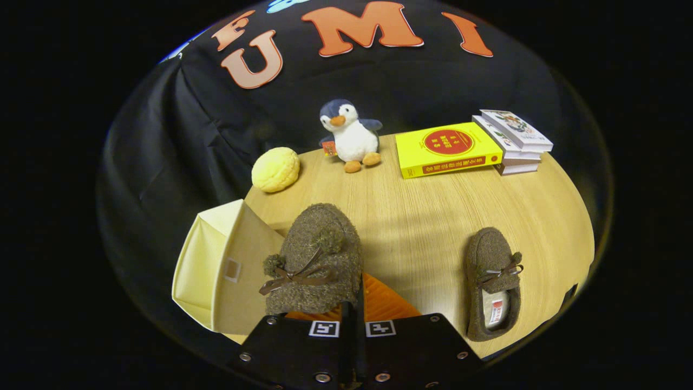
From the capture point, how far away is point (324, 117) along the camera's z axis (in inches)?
15.64

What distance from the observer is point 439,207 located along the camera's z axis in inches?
12.96

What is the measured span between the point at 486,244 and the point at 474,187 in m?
0.176

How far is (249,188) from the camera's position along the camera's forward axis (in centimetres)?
94.6

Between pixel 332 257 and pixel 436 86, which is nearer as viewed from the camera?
pixel 332 257

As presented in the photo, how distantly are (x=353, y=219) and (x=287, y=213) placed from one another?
0.202 meters

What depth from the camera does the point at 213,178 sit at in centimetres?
75.0

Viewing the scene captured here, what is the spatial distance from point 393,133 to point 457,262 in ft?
1.921

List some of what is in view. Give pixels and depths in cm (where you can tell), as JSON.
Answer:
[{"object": "yellow book", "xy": [446, 149], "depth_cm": 37.3}, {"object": "wooden counter", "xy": [433, 216], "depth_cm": 32.1}, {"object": "plush penguin", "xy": [349, 135], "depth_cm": 43.3}, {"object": "fuzzy brown shoe", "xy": [319, 260], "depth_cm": 12.2}, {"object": "pale yellow storage box", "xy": [216, 266]}, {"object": "round yellow bun-shaped toy", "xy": [275, 169], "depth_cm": 48.2}]

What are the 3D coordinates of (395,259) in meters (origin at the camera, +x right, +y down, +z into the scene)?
(0.076, 0.117, 0.294)

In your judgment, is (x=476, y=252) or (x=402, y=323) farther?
(x=476, y=252)

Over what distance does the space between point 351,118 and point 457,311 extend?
51.5cm

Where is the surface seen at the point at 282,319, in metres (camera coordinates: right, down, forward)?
(-0.035, 0.066, 0.064)

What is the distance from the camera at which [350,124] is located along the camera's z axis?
1.368ft

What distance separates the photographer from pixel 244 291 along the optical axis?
0.676 feet

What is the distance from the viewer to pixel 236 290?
193 mm

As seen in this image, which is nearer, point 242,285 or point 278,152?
point 242,285

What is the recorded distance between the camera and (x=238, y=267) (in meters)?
0.210
